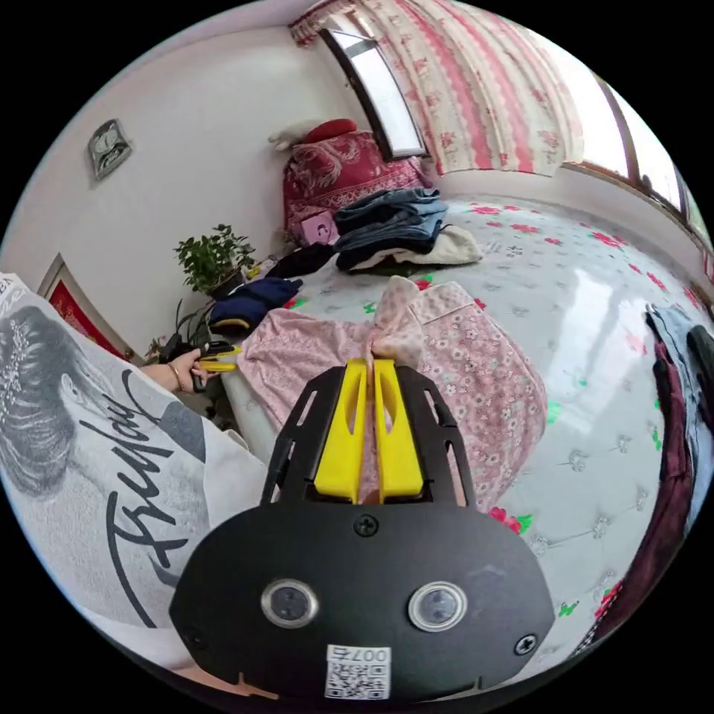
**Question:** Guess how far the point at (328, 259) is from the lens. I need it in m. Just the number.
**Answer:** 0.962

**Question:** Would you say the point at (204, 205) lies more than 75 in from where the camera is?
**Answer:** No

